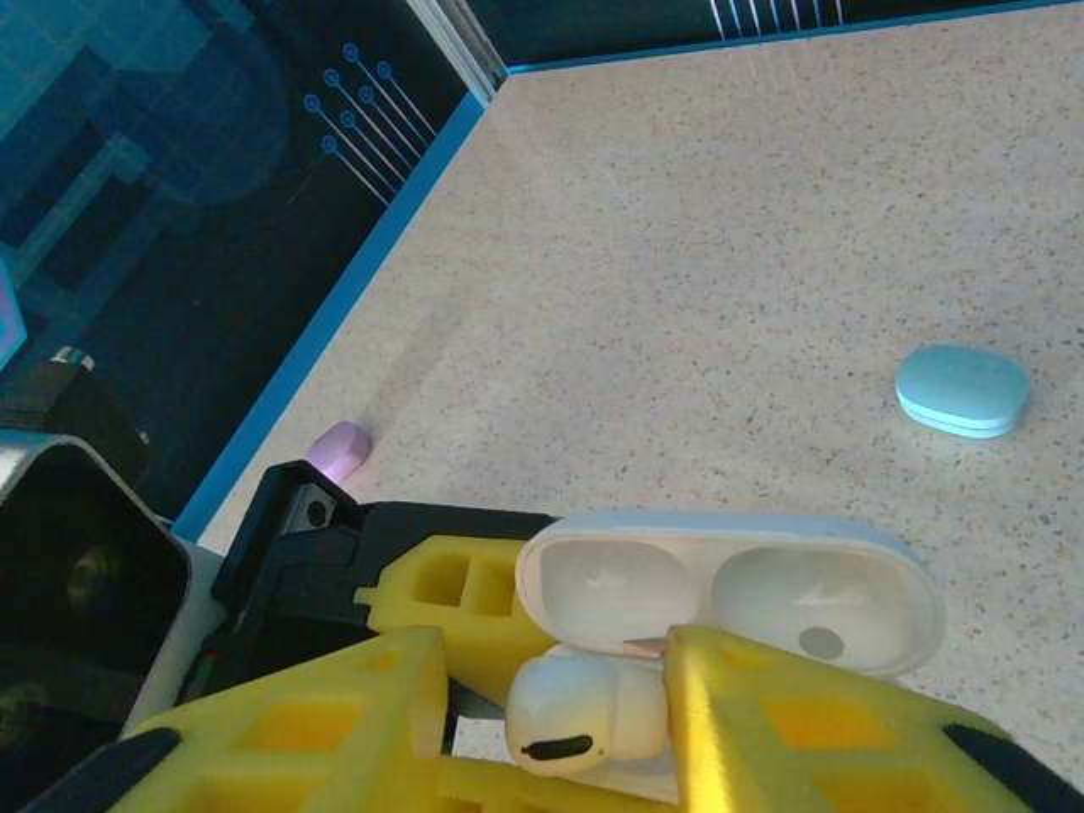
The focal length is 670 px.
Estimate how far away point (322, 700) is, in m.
0.070
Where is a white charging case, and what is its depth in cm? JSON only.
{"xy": [822, 588], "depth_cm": 8.8}
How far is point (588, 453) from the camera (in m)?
0.455
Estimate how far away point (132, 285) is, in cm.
61.7
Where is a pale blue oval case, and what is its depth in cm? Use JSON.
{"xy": [961, 390], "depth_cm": 32.7}
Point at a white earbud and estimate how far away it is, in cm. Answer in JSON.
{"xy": [581, 710], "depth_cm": 9.0}
